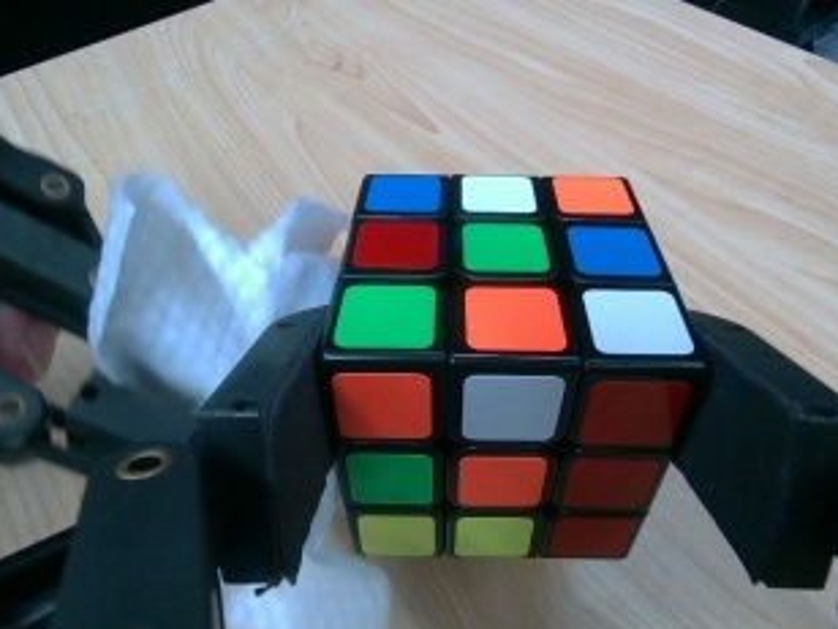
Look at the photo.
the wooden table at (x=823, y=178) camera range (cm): 26.0
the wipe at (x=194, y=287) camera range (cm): 10.5
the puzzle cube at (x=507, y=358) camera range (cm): 7.5
